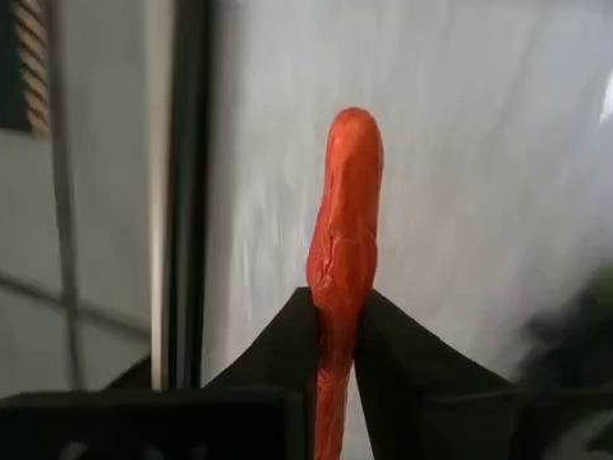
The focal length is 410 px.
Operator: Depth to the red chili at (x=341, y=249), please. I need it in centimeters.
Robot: 8.5 centimeters
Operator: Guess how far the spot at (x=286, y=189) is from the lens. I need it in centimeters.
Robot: 21.6 centimeters
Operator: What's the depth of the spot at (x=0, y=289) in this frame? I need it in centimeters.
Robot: 159.1 centimeters
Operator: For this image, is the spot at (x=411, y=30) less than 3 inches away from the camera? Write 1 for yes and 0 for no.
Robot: 0
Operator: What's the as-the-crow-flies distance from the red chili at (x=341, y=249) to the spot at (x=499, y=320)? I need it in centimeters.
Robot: 14.1 centimeters
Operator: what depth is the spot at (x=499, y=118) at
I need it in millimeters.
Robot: 174 millimeters
